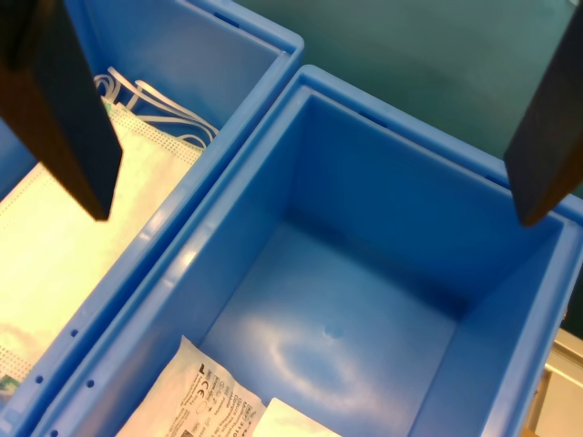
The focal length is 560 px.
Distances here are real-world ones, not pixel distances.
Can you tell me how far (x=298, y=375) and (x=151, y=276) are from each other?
0.13 metres

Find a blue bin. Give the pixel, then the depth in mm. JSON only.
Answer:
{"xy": [383, 236], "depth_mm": 323}

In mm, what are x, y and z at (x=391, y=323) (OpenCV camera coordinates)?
(56, 62, 327)

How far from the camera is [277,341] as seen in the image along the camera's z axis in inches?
12.47

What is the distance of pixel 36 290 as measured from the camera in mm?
311

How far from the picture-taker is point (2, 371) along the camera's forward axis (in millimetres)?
286

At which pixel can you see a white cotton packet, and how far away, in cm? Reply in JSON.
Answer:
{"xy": [196, 396], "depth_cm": 27.7}

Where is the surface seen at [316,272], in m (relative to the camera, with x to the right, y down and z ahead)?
(0.014, 0.033, 0.338)

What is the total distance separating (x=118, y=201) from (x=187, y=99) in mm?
77

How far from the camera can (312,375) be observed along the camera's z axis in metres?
0.31

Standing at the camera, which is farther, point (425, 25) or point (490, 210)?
point (425, 25)

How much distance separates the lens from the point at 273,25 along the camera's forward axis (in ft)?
0.92

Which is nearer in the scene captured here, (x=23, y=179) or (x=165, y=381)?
(x=165, y=381)

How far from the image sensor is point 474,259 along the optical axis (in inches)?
11.54

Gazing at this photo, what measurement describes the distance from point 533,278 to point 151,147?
0.23 meters

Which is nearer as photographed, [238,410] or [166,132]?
[238,410]

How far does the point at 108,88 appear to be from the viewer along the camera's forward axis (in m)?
0.37

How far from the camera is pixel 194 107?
36.0 centimetres
